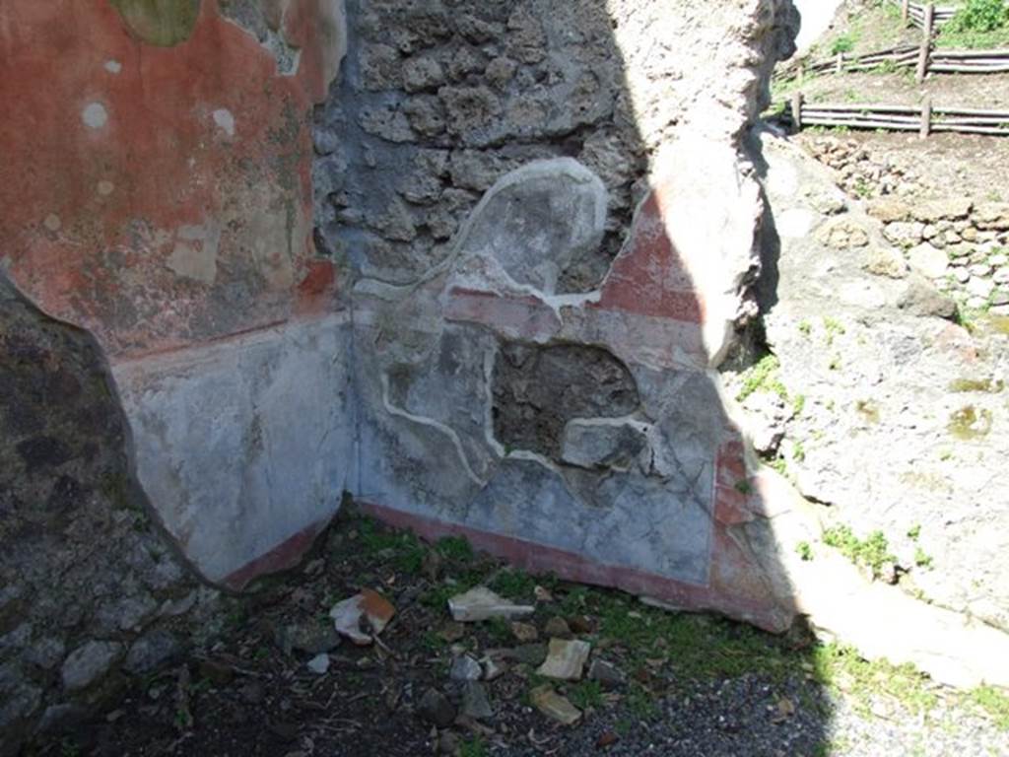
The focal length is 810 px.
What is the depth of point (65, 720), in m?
1.783
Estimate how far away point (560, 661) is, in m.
1.999
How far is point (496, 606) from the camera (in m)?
2.199
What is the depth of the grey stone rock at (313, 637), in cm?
210.0
